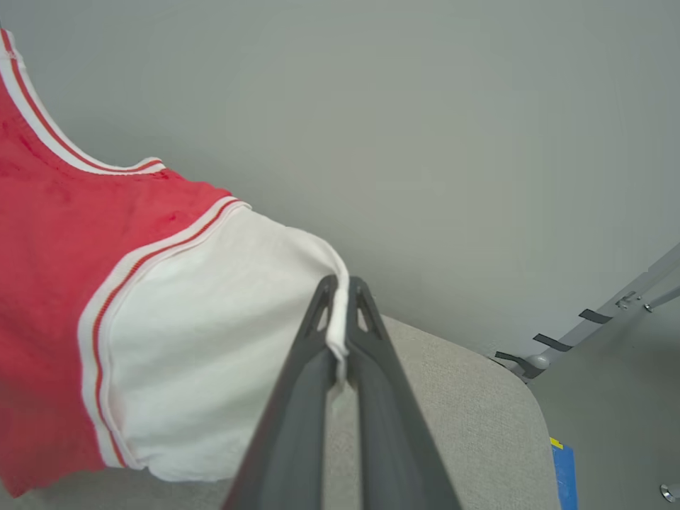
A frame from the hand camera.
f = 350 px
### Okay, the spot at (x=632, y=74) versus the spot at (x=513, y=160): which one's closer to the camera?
spot at (x=632, y=74)

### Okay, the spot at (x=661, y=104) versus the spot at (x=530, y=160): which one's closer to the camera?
spot at (x=661, y=104)

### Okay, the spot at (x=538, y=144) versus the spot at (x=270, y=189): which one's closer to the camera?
spot at (x=538, y=144)

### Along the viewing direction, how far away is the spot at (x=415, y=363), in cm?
41.8

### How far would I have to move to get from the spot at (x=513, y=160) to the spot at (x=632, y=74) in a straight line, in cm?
14.7

